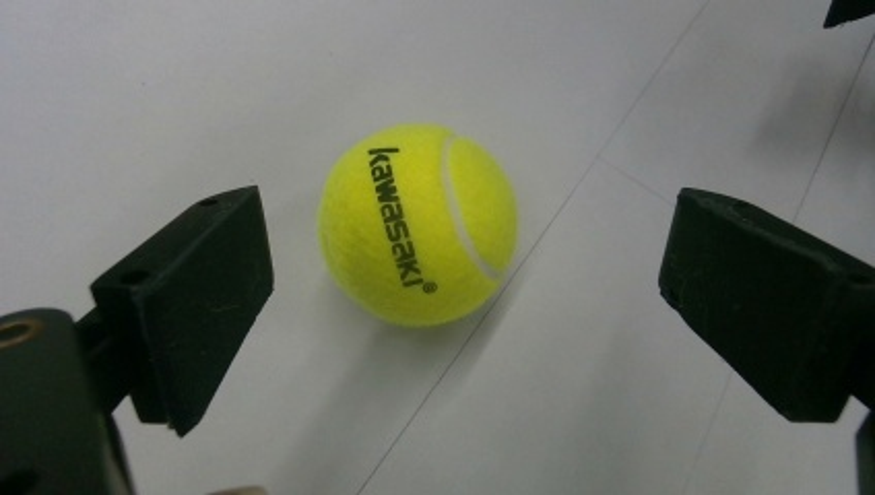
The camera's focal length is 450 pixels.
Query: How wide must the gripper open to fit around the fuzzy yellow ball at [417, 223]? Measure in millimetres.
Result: 61 mm.
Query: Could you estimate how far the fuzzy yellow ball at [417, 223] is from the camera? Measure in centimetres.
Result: 12.3 cm.
